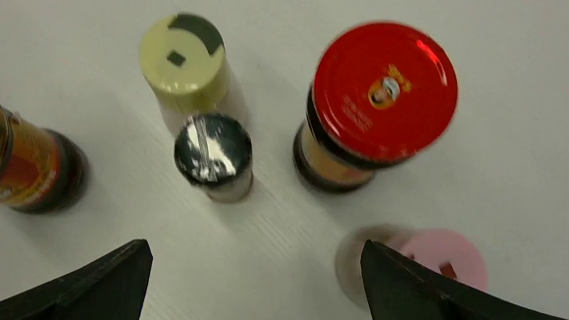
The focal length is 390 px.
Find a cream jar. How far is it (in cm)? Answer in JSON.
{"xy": [183, 57], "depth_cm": 20.5}
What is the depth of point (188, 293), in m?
0.290
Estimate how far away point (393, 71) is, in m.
0.175
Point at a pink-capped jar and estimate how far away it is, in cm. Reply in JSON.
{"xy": [439, 258], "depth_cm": 18.9}
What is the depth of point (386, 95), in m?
0.173
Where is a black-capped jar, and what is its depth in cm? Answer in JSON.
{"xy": [213, 151], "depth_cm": 20.0}
